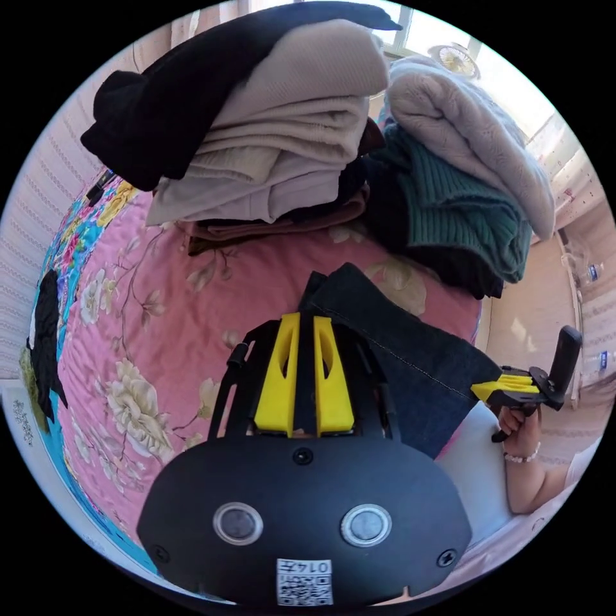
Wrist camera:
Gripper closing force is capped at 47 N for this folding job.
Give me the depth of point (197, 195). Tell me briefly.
Close to 6.8 inches.

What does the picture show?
A fisheye view of yellow-tipped grippers handling dark denim on a pink floral bedspread, with stacks of folded clothes behind.

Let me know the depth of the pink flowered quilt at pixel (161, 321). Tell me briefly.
It's about 10.0 inches away.

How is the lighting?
Bright daylight from the window.

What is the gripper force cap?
47 N

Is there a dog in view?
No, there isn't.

